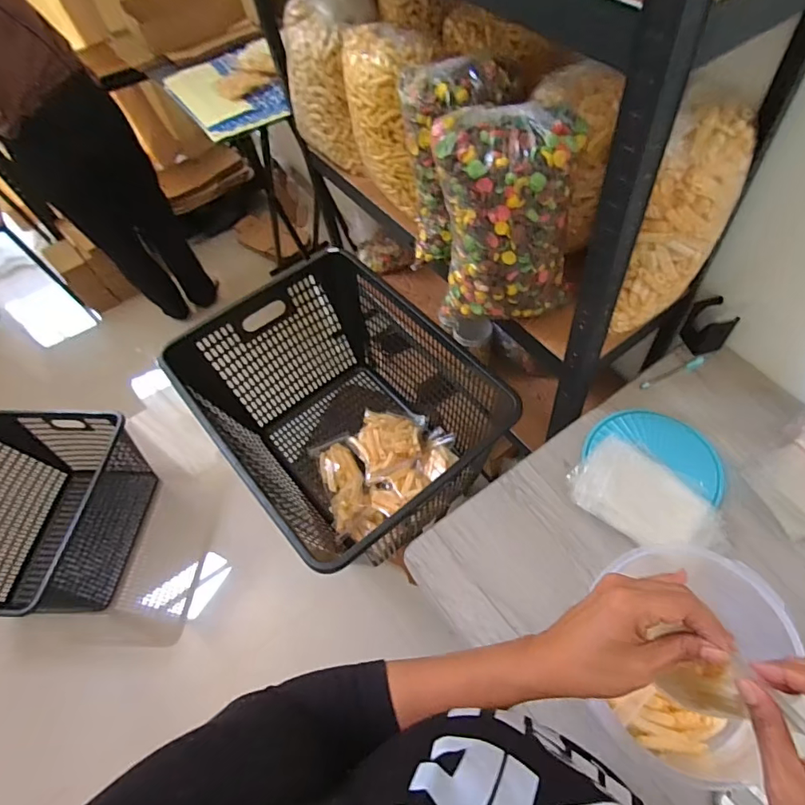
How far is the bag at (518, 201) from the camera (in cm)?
68.3
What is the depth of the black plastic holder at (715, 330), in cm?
85.5
